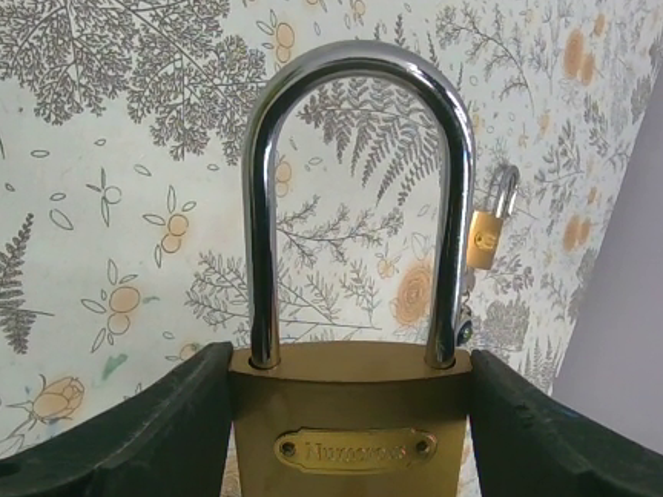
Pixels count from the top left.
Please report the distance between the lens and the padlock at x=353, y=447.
Around 13.9 centimetres

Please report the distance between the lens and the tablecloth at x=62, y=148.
Around 20.9 centimetres

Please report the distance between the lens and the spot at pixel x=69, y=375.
Around 22.7 centimetres

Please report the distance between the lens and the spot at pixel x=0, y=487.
Around 6.5 centimetres

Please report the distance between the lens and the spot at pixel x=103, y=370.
Around 23.8 centimetres

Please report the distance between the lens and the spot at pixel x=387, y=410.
Around 13.5 centimetres

